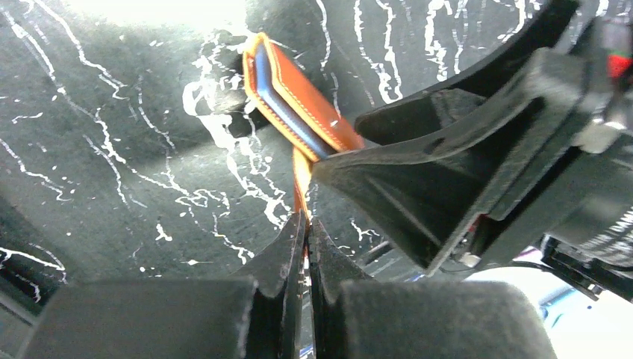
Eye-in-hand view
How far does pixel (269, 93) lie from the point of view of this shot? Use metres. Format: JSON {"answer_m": 0.164}
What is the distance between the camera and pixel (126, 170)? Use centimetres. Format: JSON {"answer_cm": 20.0}
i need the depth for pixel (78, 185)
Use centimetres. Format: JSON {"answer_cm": 19.2}
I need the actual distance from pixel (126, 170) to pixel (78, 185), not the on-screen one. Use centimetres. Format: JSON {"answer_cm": 2.8}
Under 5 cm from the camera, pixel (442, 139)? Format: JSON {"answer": false}
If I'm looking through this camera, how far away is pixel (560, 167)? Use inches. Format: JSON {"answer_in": 4.0}
